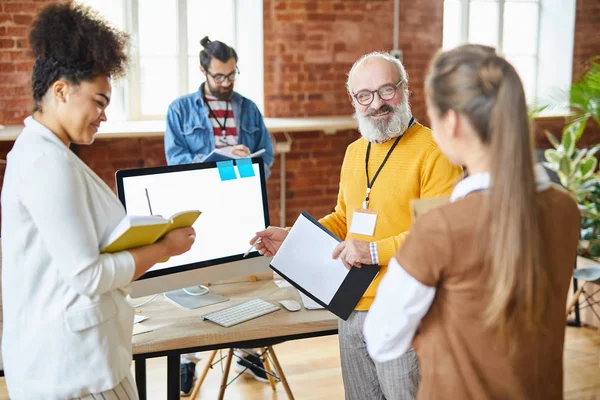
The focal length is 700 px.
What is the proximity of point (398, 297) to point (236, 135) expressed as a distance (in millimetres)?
2766

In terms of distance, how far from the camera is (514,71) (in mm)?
1203

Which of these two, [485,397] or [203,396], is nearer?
[485,397]

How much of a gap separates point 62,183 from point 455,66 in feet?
2.67

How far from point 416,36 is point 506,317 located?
4838 mm

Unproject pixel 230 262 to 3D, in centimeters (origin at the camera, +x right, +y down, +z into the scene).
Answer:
(-24, 21, 241)

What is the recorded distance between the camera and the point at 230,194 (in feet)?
7.91

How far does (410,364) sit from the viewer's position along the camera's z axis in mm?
2035

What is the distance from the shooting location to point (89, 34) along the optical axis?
153cm

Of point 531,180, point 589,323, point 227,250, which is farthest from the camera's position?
point 589,323

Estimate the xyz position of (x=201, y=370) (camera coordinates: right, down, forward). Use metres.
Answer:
(-0.53, 0.91, 3.75)

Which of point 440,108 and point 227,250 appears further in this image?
point 227,250

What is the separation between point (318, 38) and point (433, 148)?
11.5ft

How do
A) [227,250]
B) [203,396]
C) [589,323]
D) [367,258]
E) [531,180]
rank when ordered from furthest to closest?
[589,323] → [203,396] → [227,250] → [367,258] → [531,180]

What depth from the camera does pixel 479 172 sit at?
1245mm

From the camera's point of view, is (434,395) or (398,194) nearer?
(434,395)

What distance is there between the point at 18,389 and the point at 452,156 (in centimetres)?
108

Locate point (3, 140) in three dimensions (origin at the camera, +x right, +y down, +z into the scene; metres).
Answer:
(-1.83, -0.37, 4.31)

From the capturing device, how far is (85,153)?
15.5 ft

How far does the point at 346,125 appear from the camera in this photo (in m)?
5.16

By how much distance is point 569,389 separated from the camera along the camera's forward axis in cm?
357

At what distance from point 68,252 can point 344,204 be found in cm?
112

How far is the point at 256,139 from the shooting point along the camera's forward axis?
158 inches
